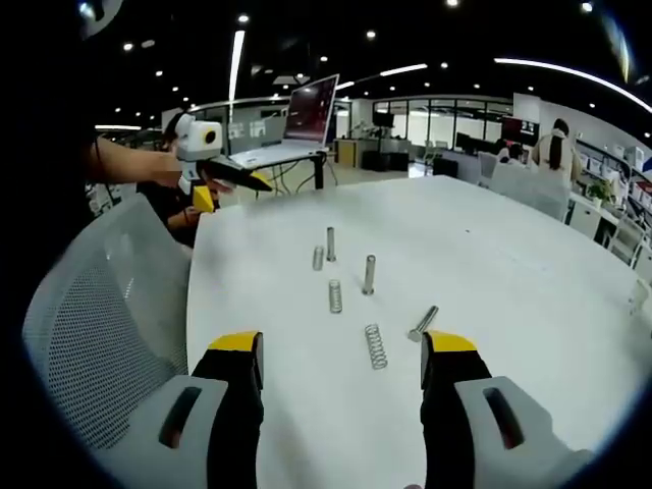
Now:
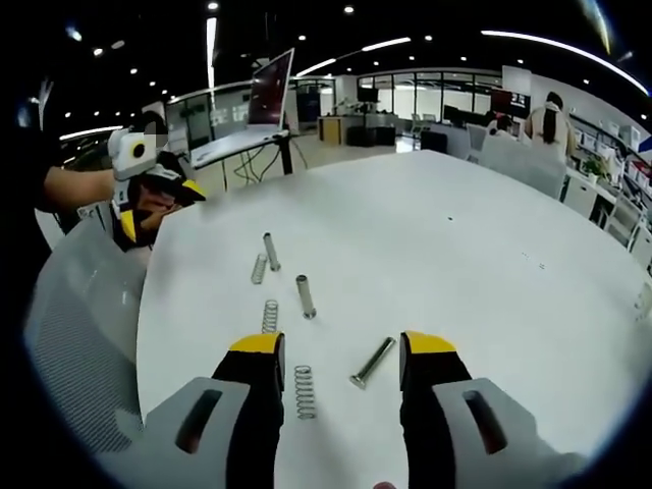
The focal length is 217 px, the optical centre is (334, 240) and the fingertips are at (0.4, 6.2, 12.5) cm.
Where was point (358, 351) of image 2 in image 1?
[409, 318]
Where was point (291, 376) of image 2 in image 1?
[361, 336]
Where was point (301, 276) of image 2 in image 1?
[370, 256]
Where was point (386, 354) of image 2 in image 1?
[434, 317]
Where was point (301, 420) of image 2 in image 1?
[373, 371]
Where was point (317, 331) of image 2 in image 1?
[375, 304]
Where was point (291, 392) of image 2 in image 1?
[363, 348]
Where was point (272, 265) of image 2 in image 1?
[329, 256]
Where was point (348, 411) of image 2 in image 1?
[405, 362]
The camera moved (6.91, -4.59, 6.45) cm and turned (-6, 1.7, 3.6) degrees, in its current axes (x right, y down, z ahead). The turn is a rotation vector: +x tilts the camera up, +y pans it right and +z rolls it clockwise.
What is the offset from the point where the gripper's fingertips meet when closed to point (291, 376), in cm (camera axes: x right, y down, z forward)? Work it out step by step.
Same point in image 1: (361, 336)
Lens distortion: too large to triangulate
Estimated depth: about 17.3 cm
Right of the camera: about -4.0 cm
Down from the camera: about 12.9 cm
Offset = (right, down, depth) - fingertips = (-4.0, 12.9, 17.3) - (0.4, 6.2, 12.5) = (-4.4, 6.7, 4.8) cm
Between the fingers? no
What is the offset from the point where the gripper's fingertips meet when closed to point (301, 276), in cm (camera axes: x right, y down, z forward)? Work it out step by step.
Same point in image 1: (370, 256)
Lens distortion: small
With the camera's turn undone = (370, 256) rotated by (6, -1.7, -3.6) degrees = (364, 231)
Disparity in x = 364 - 301 = 63 px
Pixels from centre = 364 - 334 = 30 px
Depth = (focal length * move right - pixels from centre * move ahead) / disparity = (217 * 6.91 - 30 * 6.45) / 63 = (1499.47 - 193.5) / 63 = 1305.97 / 63 = 20.7 cm
Right of the camera = (x - centre x) * depth / focal length = (301 - 334) * 20.7 / 217 = -3.1 cm
Down from the camera = (y - centre y) * depth / focal length = (276 - 240) * 20.7 / 217 = 3.4 cm
Offset = (right, down, depth) - fingertips = (-3.1, 3.4, 20.7) - (0.4, 6.2, 12.5) = (-3.5, -2.8, 8.2) cm
Between the fingers? no
